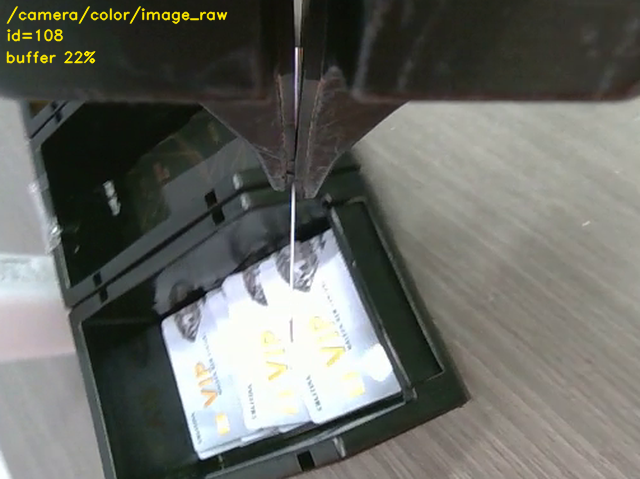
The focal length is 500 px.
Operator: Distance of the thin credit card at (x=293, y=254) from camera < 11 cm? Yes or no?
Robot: No
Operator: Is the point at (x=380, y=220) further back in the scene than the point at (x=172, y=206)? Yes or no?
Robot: No
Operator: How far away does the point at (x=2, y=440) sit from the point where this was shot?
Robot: About 42.9 cm
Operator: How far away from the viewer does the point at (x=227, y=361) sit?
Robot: About 28.7 cm
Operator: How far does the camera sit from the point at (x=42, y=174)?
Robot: About 30.0 cm
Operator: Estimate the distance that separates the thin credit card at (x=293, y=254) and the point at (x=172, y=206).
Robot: About 11.1 cm
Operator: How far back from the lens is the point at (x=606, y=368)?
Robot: About 21.7 cm
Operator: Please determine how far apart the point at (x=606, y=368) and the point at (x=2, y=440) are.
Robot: About 47.9 cm
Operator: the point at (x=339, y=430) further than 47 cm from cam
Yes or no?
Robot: No
